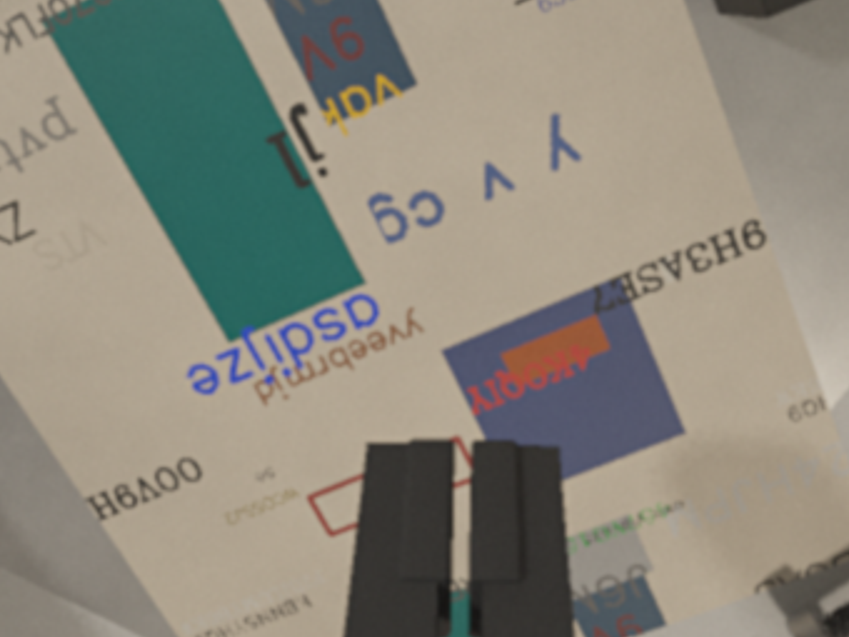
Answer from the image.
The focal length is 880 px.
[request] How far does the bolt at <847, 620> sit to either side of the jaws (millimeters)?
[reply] right 112mm
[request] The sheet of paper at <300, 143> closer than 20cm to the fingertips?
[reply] yes
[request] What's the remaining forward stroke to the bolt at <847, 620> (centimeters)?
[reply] 4.4cm
